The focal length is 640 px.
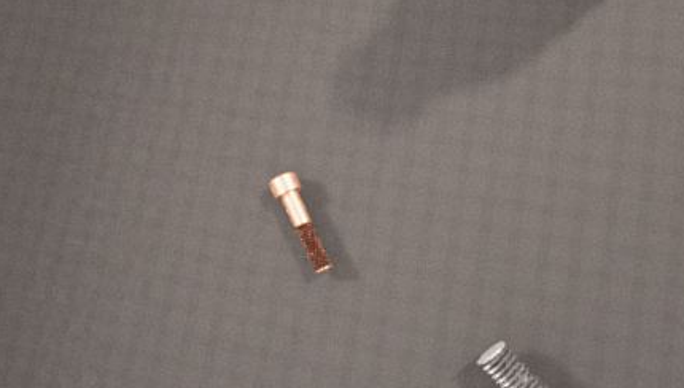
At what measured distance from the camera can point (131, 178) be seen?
0.21 m

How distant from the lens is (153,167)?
0.709 feet

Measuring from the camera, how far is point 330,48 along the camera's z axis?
0.732ft

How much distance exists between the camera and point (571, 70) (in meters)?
0.22

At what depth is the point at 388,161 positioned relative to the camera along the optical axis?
216mm

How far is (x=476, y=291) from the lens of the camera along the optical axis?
0.21 m

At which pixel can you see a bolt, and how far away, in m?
(299, 218), 0.205 m

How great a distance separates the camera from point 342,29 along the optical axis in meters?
0.22

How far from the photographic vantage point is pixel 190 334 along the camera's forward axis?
0.677 ft
